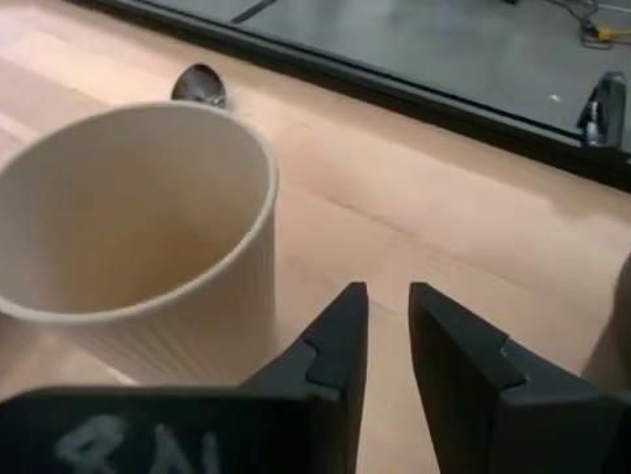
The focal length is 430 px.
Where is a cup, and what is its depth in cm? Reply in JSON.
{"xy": [122, 225], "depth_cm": 15.7}
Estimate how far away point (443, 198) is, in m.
0.28
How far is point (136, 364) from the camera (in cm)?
11.2
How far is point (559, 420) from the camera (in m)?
0.05
